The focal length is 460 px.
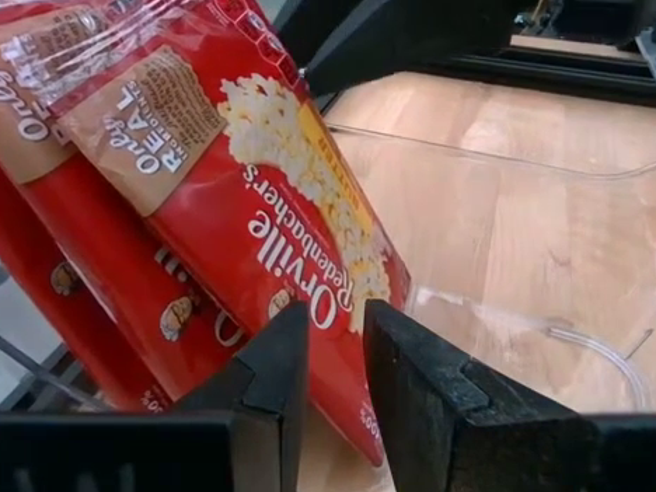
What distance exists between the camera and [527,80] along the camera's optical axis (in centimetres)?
47.4

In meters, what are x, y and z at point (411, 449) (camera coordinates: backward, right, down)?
(-0.076, 0.014, 0.034)

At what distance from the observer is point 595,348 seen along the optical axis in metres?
0.236

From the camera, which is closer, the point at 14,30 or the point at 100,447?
the point at 100,447

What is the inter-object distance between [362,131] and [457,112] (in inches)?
3.87

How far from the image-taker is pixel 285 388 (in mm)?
65

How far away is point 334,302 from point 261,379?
9.3 cm

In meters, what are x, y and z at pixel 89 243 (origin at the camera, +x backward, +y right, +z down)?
(-0.109, -0.059, -0.001)

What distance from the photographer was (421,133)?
15.72 inches

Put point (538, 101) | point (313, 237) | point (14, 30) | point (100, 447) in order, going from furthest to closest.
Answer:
point (538, 101)
point (313, 237)
point (14, 30)
point (100, 447)

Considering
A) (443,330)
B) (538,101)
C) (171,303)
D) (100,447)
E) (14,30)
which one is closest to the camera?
(100,447)

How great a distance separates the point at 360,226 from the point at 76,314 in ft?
0.355

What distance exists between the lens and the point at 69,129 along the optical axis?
100 mm

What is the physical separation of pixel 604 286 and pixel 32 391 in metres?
0.297

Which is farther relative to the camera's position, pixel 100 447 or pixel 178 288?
pixel 178 288

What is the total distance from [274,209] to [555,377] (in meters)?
0.166

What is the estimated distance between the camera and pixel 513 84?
47.7cm

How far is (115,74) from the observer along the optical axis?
4.31 inches

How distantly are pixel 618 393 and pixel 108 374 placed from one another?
0.220m

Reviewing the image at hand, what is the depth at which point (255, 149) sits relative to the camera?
0.141 metres

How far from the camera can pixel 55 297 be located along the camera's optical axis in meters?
0.127

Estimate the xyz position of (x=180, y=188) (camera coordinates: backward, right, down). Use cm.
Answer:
(-11.6, -3.8, -1.5)

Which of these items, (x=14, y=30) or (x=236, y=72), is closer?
(x=14, y=30)
